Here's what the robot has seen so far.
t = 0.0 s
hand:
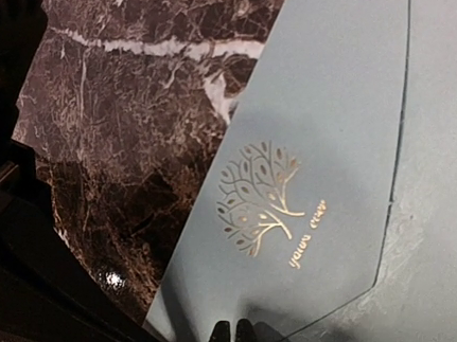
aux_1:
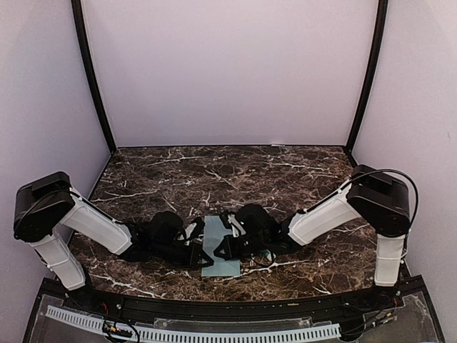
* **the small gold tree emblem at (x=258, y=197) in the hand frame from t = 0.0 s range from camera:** 3.9in
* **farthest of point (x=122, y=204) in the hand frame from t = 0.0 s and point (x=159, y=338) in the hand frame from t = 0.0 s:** point (x=122, y=204) in the hand frame from t = 0.0 s
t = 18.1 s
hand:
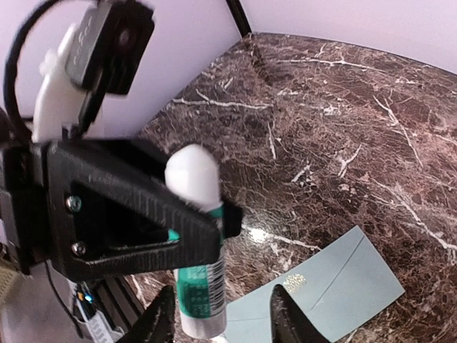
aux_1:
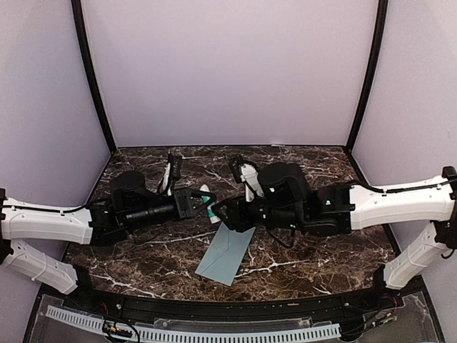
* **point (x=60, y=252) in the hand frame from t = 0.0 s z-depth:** 4.1in
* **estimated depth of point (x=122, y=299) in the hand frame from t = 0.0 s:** 5.8in
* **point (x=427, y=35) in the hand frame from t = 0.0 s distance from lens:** 2.7in
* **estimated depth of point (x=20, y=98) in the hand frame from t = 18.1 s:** 15.7in
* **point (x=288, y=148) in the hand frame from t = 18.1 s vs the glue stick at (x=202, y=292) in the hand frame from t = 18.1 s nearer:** the glue stick at (x=202, y=292) in the hand frame from t = 18.1 s
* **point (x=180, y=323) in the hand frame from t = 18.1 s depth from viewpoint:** 11.7in
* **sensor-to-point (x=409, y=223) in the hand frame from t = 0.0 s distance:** 2.8in
